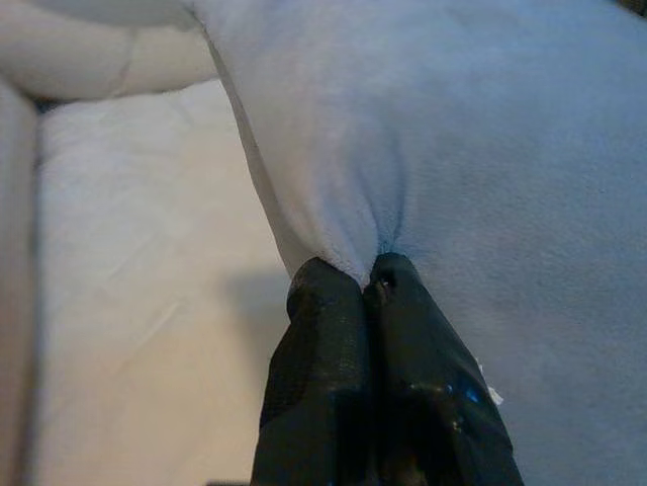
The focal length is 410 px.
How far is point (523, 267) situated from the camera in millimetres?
96

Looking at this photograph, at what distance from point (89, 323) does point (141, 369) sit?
82 mm

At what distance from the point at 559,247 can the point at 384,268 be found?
4.7cm

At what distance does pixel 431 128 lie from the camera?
10.8cm

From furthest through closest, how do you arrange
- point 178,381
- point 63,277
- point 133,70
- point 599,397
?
point 133,70, point 63,277, point 178,381, point 599,397

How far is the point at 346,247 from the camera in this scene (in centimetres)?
8.6

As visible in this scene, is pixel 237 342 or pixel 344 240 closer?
pixel 344 240

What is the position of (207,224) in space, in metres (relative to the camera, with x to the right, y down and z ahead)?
(-0.140, -0.022, 0.485)

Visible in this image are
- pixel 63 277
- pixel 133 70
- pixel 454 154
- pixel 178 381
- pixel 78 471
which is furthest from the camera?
pixel 133 70

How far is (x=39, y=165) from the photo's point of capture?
0.630 meters

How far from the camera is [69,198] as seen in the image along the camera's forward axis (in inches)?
21.41

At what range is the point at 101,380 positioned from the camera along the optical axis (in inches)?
12.69

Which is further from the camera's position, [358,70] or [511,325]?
[358,70]

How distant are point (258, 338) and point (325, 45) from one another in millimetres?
269

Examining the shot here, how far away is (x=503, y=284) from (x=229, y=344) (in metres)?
0.289

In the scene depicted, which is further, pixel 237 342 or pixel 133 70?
pixel 133 70

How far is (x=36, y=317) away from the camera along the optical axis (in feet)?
1.205

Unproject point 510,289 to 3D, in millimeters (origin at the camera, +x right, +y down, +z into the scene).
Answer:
(43, 11, 95)

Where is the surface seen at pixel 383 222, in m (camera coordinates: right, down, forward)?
(0.013, -0.005, 0.095)

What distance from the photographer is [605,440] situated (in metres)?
0.081

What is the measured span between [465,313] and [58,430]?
320 mm

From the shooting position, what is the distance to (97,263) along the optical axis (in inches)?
17.18

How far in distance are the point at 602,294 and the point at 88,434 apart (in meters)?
0.327
